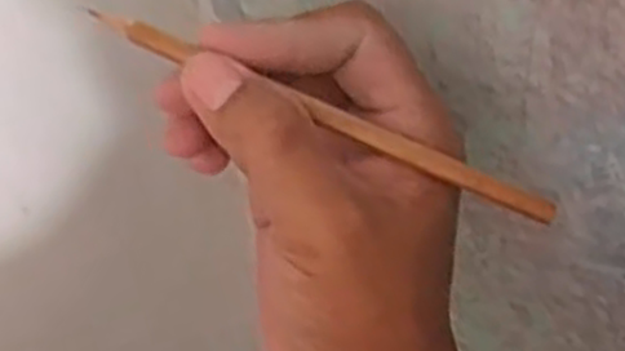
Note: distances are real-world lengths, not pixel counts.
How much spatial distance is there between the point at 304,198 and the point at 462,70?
103mm

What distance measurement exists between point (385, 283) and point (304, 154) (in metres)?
0.046

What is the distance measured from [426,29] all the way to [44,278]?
8.45 inches

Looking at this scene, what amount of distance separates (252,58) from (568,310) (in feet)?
0.645

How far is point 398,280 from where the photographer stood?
27.8 centimetres

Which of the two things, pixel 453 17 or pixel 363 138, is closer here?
pixel 363 138

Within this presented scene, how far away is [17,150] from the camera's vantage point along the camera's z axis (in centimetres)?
38.1

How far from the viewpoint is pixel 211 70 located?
0.272m

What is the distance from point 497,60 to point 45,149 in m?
0.189

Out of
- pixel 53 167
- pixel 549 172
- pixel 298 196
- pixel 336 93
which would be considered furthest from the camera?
pixel 53 167

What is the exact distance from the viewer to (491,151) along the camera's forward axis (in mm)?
355

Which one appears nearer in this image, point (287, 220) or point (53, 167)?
point (287, 220)

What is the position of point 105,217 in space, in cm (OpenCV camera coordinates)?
(-9.6, 2.0, 43.8)

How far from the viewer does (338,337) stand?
0.901ft

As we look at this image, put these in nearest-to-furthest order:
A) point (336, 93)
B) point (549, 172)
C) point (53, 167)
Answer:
point (336, 93) < point (549, 172) < point (53, 167)

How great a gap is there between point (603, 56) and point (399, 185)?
75 millimetres

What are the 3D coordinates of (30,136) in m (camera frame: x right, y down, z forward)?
(-0.113, -0.016, 0.382)

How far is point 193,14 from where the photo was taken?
0.422 metres

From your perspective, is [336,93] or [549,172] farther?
[549,172]

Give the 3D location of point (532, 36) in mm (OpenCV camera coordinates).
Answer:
(71, -45, 301)

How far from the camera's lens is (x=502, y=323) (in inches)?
17.31

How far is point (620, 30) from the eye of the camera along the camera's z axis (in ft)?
0.903

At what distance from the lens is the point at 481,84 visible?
13.14 inches
